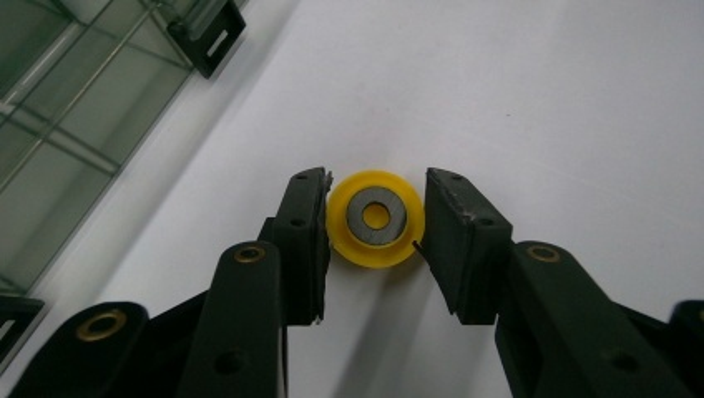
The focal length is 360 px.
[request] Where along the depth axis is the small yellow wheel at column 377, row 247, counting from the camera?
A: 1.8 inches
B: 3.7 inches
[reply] B: 3.7 inches
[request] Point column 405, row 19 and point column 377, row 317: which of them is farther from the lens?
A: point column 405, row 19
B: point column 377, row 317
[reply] A: point column 405, row 19
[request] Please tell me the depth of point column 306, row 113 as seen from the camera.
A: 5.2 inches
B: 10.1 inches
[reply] A: 5.2 inches
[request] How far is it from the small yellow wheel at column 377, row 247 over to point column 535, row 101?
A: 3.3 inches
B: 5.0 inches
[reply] A: 3.3 inches
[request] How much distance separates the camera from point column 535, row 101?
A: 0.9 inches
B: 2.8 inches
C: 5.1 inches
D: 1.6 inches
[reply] C: 5.1 inches
